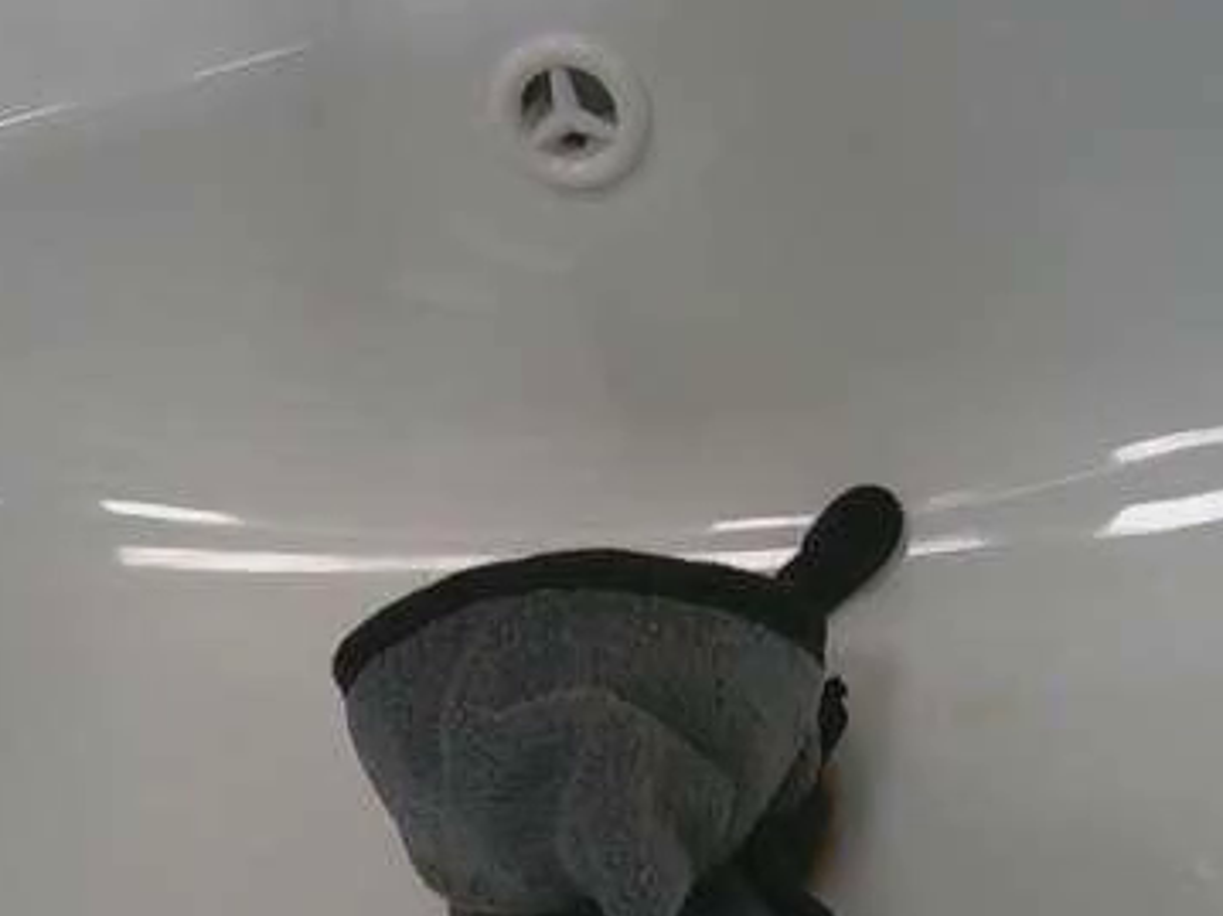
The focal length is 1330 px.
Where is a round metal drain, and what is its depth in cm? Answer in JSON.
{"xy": [570, 107], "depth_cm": 24.0}
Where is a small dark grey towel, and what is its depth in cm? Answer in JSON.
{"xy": [618, 791], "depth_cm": 17.1}
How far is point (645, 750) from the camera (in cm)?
17.5
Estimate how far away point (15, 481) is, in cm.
32.5
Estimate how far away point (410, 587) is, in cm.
30.0
